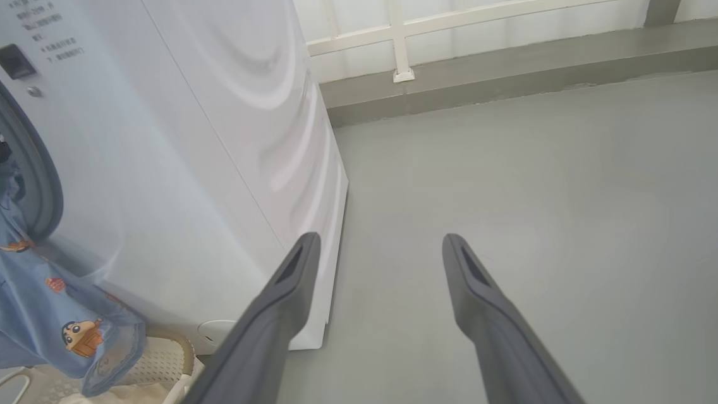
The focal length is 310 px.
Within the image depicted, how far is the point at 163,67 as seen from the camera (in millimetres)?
248

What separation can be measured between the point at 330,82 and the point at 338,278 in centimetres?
90.9

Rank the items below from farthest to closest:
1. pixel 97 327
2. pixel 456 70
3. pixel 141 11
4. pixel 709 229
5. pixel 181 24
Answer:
pixel 456 70 > pixel 709 229 > pixel 97 327 > pixel 181 24 > pixel 141 11

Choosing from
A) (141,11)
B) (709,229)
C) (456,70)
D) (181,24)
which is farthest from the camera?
(456,70)

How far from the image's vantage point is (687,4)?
1000mm

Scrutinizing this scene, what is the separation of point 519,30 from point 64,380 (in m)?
1.503

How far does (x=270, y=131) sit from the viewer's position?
41.4 centimetres

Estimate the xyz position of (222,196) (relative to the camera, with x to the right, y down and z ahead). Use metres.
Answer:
(-0.128, -0.005, 0.299)

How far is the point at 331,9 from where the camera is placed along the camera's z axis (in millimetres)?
1032

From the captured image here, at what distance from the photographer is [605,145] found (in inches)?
28.60

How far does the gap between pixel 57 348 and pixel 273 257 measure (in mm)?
269

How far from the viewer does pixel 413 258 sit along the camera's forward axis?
60.7 centimetres

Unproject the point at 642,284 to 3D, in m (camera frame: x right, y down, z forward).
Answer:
(0.443, 0.128, 0.449)

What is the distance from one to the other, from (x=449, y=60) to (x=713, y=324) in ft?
3.550

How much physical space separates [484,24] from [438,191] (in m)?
0.734

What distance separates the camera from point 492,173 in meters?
0.749

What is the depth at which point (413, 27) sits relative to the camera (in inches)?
40.90

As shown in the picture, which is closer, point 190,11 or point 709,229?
point 190,11

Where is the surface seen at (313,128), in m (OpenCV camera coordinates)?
(-0.084, -0.137, 0.597)

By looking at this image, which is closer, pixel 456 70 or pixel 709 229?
pixel 709 229

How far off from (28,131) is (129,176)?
104 mm

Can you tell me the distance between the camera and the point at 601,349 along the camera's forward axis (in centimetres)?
39.4
